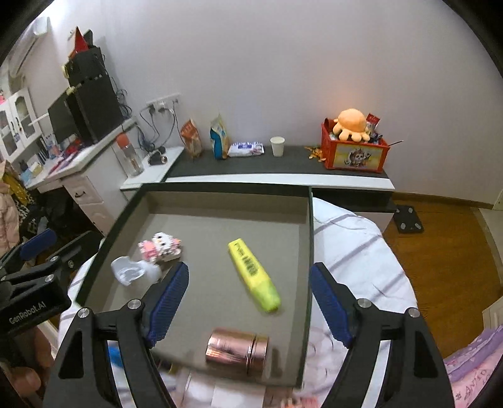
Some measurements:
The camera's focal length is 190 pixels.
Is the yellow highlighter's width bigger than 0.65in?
Yep
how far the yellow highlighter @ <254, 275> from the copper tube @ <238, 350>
3.6in
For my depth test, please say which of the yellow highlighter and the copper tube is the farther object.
The yellow highlighter
